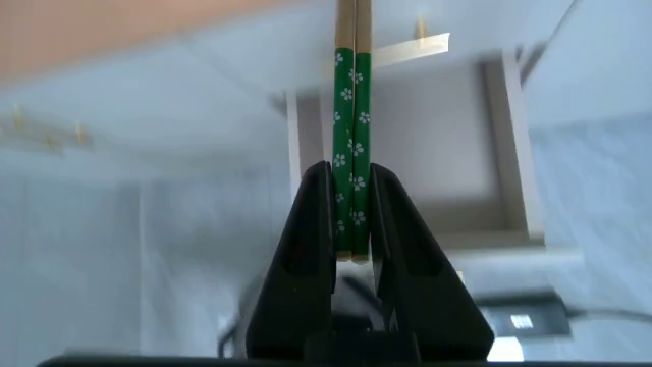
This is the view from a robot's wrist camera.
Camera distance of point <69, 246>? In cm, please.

103.1cm

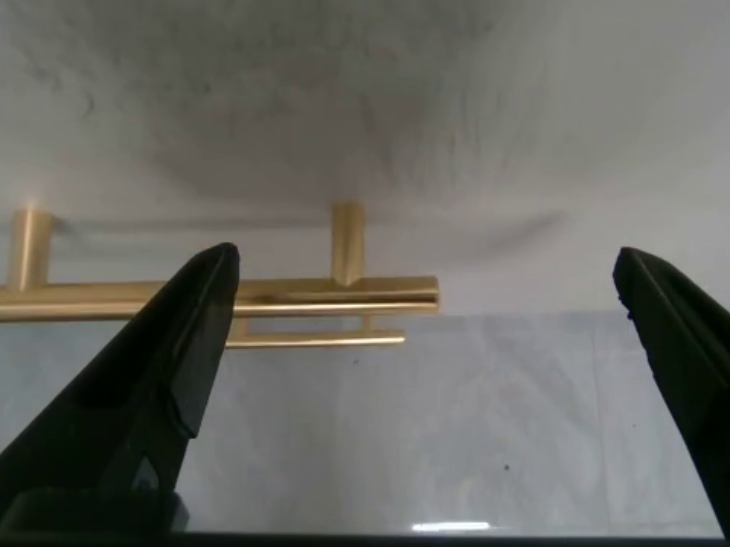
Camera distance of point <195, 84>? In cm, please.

11.1cm

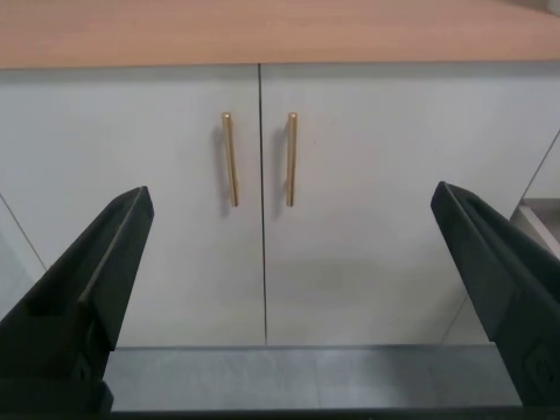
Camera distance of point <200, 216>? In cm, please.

59.5cm

